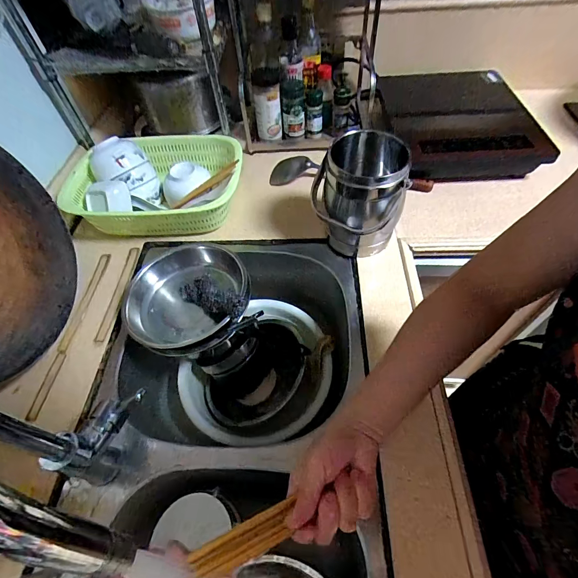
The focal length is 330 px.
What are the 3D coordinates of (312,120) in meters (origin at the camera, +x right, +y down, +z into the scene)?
(0.059, -0.416, 0.820)

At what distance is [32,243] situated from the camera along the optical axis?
542 millimetres

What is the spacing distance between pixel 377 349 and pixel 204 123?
749 mm

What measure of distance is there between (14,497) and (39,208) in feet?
1.759

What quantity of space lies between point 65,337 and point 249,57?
0.774 metres

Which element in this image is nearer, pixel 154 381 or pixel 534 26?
pixel 154 381

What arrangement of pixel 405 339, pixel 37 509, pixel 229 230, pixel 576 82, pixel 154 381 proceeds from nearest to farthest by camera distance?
pixel 37 509, pixel 405 339, pixel 154 381, pixel 229 230, pixel 576 82

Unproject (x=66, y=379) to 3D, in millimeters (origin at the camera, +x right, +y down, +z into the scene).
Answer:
(-349, 142, 529)

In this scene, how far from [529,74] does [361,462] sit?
3.595ft

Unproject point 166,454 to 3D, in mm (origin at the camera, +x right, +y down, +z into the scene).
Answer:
(-170, 230, 467)

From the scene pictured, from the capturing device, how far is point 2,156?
511 mm

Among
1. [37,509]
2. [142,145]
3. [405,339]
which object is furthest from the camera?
[142,145]

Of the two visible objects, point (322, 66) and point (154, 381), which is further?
point (322, 66)

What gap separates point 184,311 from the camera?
59.6cm

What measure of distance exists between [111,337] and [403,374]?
0.473m

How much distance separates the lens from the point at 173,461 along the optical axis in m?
0.462

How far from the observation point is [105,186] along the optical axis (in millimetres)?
664

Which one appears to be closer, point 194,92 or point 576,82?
point 194,92

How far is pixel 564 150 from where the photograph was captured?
688 millimetres

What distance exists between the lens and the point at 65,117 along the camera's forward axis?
727 mm

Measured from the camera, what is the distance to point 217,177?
0.658 m

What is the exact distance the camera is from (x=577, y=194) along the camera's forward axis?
0.258m

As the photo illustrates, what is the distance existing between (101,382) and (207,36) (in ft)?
2.057
